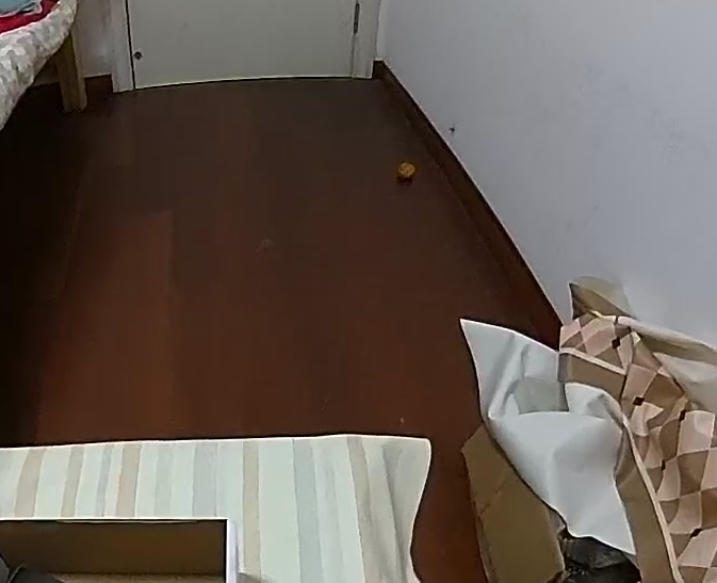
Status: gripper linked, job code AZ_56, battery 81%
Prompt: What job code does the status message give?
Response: The job code is AZ_56.

Prompt: Find which of the point at (404, 538) and the point at (215, 85) lies farther from the camera.
Response: point at (215, 85)

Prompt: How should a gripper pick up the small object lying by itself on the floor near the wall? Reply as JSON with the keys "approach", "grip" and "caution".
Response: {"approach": "from above, with the jaws open on either side of it", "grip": "light pinch around its sides", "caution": "it may roll or be soft, so close slowly and keep clear of the skirting board"}

Prompt: How far is the point at (548, 146) from me, looking through this camera in cm? Leave out the unit.
Response: 127.4

Prompt: How far is the point at (705, 196) from me, looking through this camera in cm? Leave out the unit.
Response: 82.6

Prompt: The point at (255, 266) closer than the brown carton at pixel (515, 529)?
Response: no

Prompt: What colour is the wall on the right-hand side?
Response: The wall on the right is white.

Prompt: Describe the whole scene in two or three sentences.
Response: The photo looks across a dark reddish-brown floor towards a closed pale door, with a plain white wall on the right and the corner of what looks like a bed at the upper left. A small orange-yellow object lies on the floor near the wall. In the foreground are a striped cloth with an open box on it and, to the right, a cardboard box with white and checked material bundled over it.

